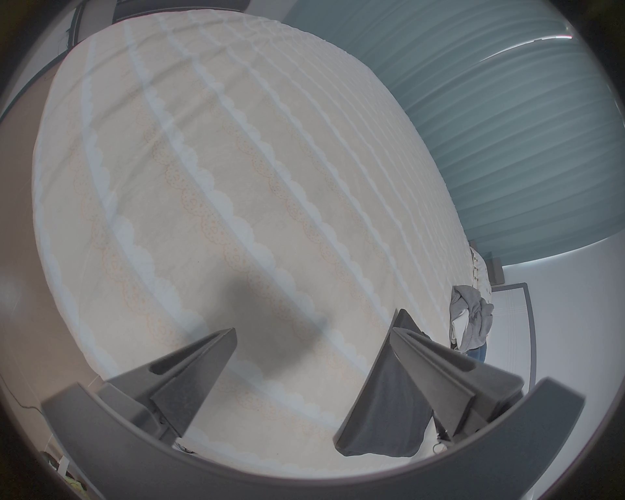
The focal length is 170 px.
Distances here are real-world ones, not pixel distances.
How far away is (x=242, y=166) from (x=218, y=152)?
0.027 metres

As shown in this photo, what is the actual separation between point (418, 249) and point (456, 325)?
1.035ft

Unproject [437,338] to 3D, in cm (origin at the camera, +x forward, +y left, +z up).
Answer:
(33.1, -31.4, -22.2)

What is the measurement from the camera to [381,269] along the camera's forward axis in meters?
0.235

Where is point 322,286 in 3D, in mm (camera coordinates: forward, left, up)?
(171, -11, -38)

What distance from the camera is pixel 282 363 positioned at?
0.426ft

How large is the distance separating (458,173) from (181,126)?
5.446 ft

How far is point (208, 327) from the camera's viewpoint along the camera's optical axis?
10.6cm

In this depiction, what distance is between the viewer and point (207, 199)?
12.3 cm

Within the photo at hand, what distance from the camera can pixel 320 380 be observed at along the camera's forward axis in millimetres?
145

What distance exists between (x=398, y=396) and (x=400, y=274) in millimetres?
194

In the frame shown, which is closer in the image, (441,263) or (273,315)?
(273,315)

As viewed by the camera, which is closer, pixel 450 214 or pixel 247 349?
pixel 247 349

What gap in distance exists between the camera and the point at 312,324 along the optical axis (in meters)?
0.155

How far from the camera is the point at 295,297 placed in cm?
15.1

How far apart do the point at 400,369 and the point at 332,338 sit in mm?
138

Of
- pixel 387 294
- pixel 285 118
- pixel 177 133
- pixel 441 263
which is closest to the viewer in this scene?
pixel 177 133

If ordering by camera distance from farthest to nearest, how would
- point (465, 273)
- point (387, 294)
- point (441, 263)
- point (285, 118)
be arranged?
point (465, 273) > point (441, 263) > point (387, 294) > point (285, 118)

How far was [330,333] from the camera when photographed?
16.5 cm

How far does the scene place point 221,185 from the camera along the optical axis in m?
0.132

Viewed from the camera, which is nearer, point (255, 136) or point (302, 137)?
point (255, 136)

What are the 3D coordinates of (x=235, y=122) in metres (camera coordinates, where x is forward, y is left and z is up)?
(0.149, 0.083, 0.140)

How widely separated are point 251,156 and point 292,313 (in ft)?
0.520
